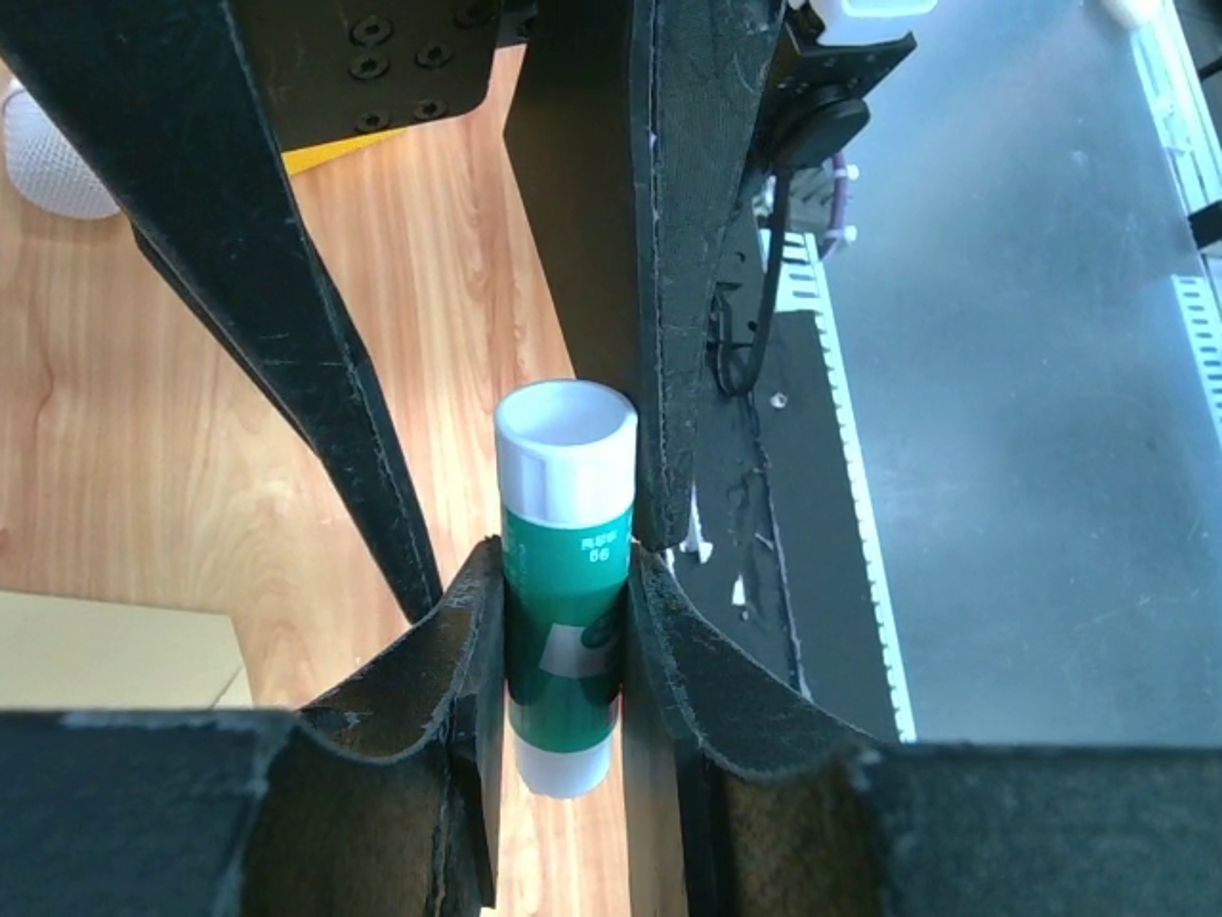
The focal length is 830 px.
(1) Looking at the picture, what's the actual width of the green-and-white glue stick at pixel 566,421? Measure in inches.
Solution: 0.7
